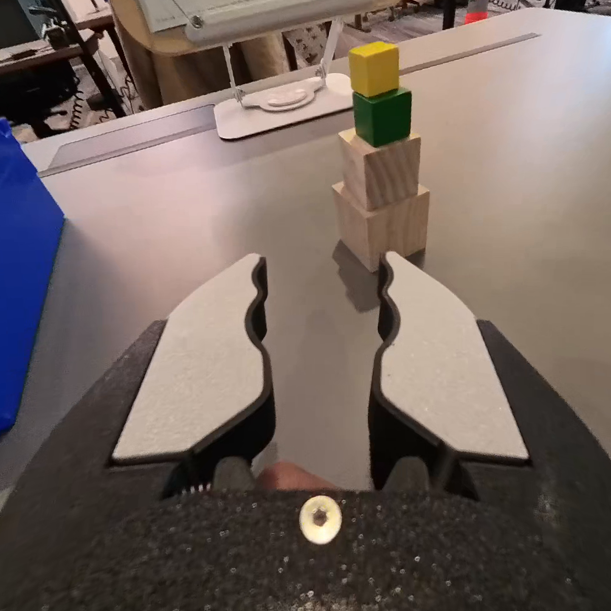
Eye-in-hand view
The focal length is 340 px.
> Tell me which of the spot at pixel (161, 78) and the spot at pixel (300, 114) sits nearer to the lens.
The spot at pixel (300, 114), I think.
> how far is it the spot at pixel (46, 109) to the spot at pixel (562, 231)
Round it.
~300 centimetres
> quick q: the spot at pixel (260, 200) under 50 centimetres from the cam?
yes
> What's the distance to the spot at pixel (562, 231) from the camera position? Round it.
I'd estimate 24 centimetres.
> Can you measure the spot at pixel (300, 114) to the spot at pixel (583, 179)? Round it.
The distance is about 35 centimetres.
> How far is the spot at pixel (161, 78) located from the spot at pixel (260, 200)? Round it.
About 147 centimetres apart.
> From the camera, how far is the spot at pixel (475, 108)? Round it.
39 centimetres from the camera.
> Judge whether the spot at pixel (583, 179) lies more than 51 centimetres away from the camera.
no
